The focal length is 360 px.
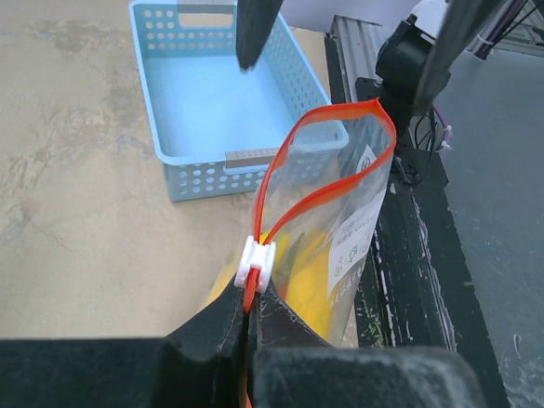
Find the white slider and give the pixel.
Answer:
(256, 263)

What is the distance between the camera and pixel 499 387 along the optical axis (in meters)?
0.35

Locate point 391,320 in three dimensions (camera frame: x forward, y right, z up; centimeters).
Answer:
(37.8, 12.6, -12.3)

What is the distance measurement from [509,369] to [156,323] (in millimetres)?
358

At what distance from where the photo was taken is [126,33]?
58.0cm

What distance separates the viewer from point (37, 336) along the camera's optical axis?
1.018 ft

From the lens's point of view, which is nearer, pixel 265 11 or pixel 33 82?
pixel 265 11

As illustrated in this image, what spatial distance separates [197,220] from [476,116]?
19.91 inches

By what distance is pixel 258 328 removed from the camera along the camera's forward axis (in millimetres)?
83

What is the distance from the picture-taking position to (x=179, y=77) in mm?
537

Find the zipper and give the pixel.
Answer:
(342,111)

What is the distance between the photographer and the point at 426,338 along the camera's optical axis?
370 millimetres

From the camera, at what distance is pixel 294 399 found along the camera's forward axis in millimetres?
29

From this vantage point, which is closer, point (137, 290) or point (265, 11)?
point (265, 11)

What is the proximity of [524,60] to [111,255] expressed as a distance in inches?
34.51

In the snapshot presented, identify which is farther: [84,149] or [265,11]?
[84,149]

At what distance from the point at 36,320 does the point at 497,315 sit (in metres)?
0.47

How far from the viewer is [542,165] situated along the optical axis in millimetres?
566

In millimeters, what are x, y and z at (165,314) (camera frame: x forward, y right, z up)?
(341, -102, -105)
